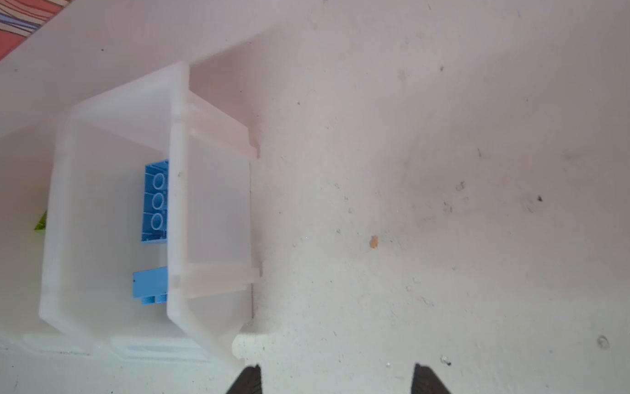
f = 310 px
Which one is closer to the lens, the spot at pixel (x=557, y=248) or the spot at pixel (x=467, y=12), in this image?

the spot at pixel (x=557, y=248)

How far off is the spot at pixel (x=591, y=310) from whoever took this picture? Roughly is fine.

6 inches

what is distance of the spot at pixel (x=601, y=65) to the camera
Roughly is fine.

6 inches

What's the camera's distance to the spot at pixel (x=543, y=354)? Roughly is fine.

6 inches

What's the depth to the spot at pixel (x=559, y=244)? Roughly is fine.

6 inches

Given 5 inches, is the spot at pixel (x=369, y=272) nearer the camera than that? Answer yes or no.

no

